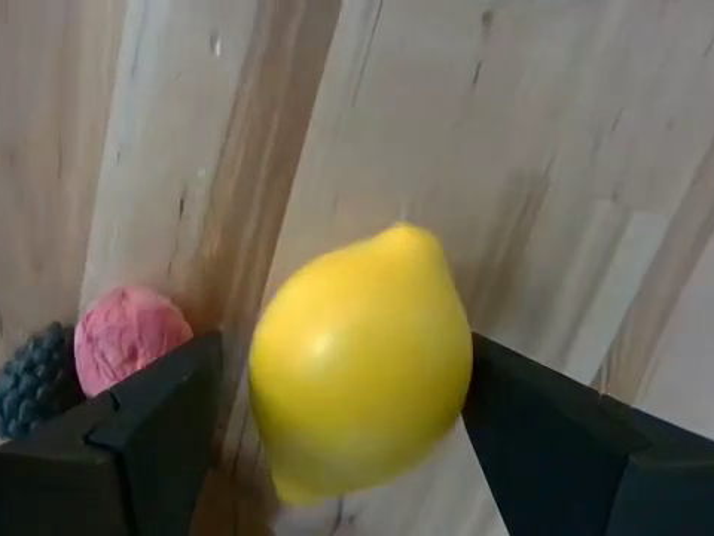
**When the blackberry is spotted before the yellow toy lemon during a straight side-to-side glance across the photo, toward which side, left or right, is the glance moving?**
right

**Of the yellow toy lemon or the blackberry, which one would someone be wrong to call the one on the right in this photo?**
the blackberry

